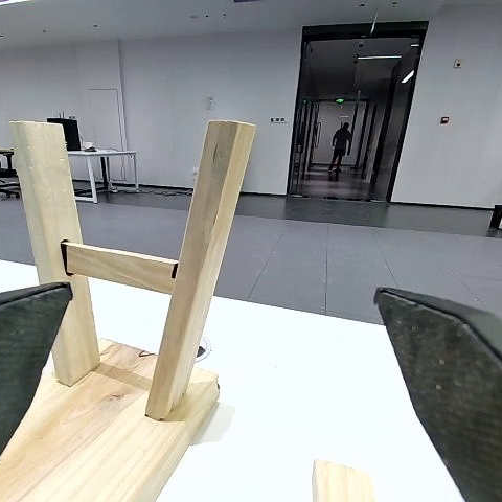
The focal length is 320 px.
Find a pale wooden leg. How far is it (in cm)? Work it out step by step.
Position in the image: (42, 161)
Endpoints: (35, 122), (79, 379)
Span in the image = √((79 - 35)² + (379 - 122)²) = 261 px
Physical span ≈ 21.4 cm
Depth = focal length · physical span / span in the image = 320 · 21.4 / 261 = 26.2 cm
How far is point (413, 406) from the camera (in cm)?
7.9
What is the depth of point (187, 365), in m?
0.244
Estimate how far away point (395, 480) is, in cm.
22.7
